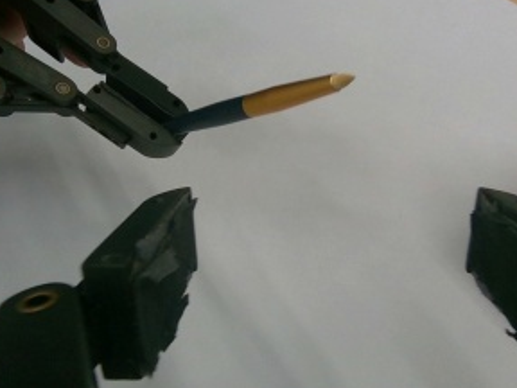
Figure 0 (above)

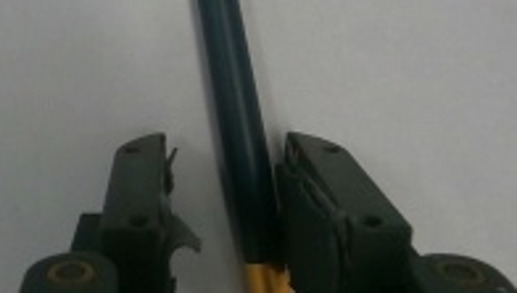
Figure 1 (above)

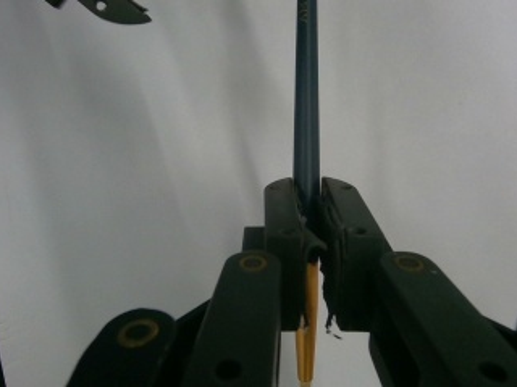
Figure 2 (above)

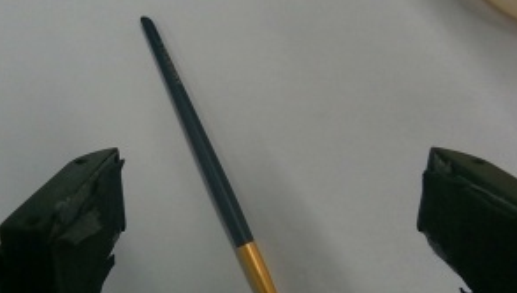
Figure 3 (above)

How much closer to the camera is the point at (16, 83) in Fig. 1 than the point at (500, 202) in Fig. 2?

5.9 cm.

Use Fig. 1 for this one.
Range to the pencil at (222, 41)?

10.6 cm.

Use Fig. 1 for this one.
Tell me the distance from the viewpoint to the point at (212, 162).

11.0 cm.

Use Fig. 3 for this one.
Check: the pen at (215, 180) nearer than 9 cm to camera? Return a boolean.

False

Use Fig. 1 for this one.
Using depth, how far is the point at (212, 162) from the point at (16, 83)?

4.0 cm.

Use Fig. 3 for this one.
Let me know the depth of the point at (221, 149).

16.3 cm.

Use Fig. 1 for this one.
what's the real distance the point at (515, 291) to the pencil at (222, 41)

6.2 cm.

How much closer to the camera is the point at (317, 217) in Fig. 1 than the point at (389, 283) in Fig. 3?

7.5 cm.

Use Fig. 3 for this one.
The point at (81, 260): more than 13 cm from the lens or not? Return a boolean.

False

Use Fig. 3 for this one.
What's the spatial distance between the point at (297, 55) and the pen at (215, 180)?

6.9 cm.

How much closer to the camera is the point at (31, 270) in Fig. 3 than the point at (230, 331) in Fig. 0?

15.0 cm.

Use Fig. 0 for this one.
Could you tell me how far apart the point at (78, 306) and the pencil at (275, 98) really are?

7.3 cm.

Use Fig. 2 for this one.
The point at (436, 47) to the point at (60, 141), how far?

19.1 cm.

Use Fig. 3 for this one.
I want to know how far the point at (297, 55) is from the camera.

17.8 cm.

